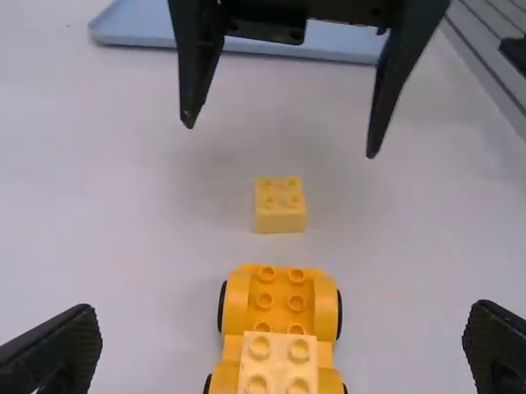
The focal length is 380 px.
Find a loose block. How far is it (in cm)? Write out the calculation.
Pixel: (281, 206)
Edges: (280, 177), (280, 233)
Span in the image = 233 − 177 = 56 px
True span ≈ 4.0 cm
Depth = focal length × true span / span in the image = 380 × 4.0 / 56 = 27.1 cm
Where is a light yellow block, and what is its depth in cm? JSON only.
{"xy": [279, 377], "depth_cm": 14.9}
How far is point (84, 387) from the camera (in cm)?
8.8
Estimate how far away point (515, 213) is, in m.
0.284
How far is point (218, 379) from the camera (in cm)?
15.4
